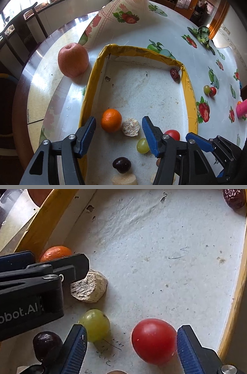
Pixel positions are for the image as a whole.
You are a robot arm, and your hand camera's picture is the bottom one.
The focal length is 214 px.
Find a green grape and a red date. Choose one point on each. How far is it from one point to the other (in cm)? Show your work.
Green grape: at (94, 323), depth: about 15.5 cm
Red date: at (234, 195), depth: about 16.4 cm
Offset in the image plane: about 16.0 cm
Depth offset = 16.4 - 15.5 = 0.9 cm
Distance = sqrt(offset in the image plane^2 + depth offset^2) = sqrt(16.0^2 + 0.9^2) = 16.0 cm
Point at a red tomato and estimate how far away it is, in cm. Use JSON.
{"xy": [154, 341], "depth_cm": 12.9}
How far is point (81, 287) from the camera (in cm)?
17.9
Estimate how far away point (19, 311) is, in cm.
7.1
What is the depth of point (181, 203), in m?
0.200
